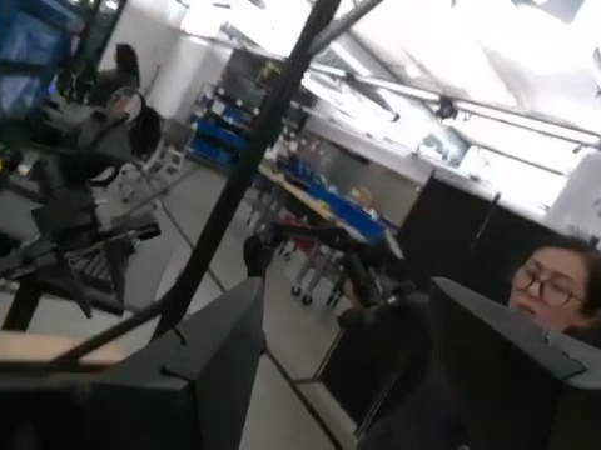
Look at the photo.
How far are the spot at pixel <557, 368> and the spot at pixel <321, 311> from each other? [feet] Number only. 14.1
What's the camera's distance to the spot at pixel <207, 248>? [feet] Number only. 2.8
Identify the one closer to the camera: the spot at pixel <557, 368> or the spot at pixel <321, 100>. spot at pixel <557, 368>
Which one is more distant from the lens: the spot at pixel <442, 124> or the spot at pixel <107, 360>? spot at pixel <442, 124>
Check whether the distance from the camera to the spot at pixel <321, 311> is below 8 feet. no
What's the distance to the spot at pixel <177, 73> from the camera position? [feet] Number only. 15.4
